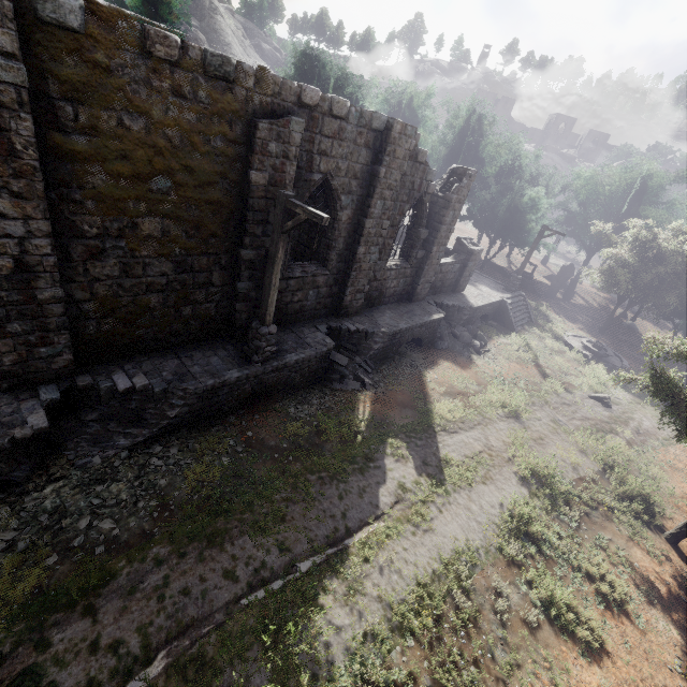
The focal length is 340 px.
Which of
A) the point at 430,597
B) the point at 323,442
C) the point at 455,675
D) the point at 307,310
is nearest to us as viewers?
the point at 455,675

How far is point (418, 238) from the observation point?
51.1 ft

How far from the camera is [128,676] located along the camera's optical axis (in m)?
5.02

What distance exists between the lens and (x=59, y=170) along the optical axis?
6207mm

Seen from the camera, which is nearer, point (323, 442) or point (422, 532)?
point (422, 532)

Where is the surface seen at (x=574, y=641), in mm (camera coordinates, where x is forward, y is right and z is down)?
(7297, 4914, 6328)

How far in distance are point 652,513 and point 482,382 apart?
7.05 metres

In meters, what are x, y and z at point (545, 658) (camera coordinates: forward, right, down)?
(6.83, 4.02, 6.26)

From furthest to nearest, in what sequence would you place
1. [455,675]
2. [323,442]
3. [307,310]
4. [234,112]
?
[307,310] > [323,442] > [234,112] > [455,675]

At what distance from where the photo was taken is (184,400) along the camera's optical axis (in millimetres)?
8539

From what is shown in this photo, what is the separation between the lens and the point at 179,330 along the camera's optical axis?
9.66 metres

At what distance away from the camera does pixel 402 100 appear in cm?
3291

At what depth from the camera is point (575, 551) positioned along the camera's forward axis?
29.9 feet

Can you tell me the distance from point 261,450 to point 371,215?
8513 millimetres

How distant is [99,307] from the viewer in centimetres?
788

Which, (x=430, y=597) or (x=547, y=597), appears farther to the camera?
(x=547, y=597)

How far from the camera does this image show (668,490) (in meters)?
12.7

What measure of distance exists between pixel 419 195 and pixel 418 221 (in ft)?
4.97

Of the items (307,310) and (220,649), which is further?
(307,310)

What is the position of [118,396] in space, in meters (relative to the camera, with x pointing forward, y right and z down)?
(8.29, -5.43, 1.28)

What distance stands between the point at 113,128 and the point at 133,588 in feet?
27.0

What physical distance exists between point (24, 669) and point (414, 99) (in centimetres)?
4026

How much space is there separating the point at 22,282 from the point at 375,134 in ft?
32.1
